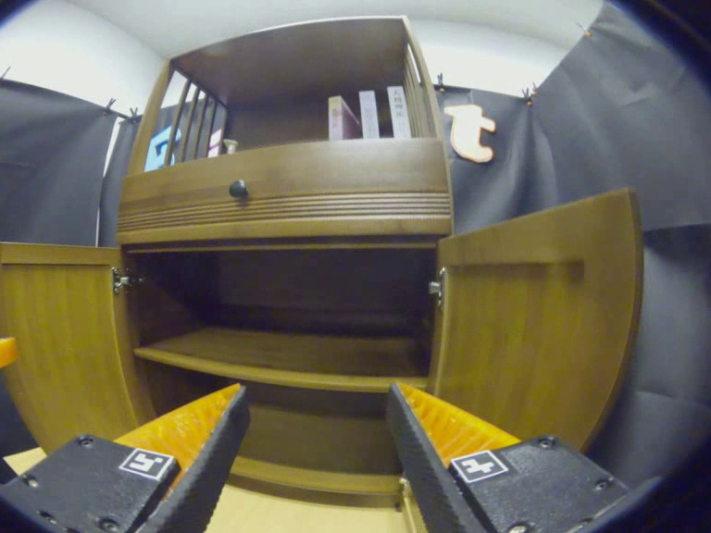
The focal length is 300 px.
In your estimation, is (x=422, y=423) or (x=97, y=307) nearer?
(x=422, y=423)

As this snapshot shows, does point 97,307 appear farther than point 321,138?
No

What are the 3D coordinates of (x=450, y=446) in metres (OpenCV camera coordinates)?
(0.036, 0.070, 0.082)

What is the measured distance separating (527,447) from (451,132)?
3.683 feet

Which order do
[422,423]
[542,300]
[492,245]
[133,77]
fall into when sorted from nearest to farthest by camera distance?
[422,423], [542,300], [492,245], [133,77]

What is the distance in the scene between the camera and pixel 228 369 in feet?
1.31

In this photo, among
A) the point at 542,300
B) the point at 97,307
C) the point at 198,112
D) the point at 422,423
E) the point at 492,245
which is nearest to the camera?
the point at 422,423

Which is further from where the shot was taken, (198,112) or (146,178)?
(198,112)

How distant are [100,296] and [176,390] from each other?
32.6 cm

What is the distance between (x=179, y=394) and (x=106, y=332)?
278 millimetres

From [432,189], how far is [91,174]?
116.0 cm

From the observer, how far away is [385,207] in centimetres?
35.3

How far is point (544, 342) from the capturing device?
147mm

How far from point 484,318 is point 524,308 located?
0.06 meters

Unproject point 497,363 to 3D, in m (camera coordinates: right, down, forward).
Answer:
(0.114, 0.084, 0.204)

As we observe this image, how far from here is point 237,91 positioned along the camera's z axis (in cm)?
64.0

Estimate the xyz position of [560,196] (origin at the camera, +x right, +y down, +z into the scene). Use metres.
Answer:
(0.749, -0.285, 0.858)

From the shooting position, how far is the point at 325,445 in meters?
0.57

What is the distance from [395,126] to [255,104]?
17.42 inches

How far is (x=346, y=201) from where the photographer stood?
14.09 inches

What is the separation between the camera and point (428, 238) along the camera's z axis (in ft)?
1.17

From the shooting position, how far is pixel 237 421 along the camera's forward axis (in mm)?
113

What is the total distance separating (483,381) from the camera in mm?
223
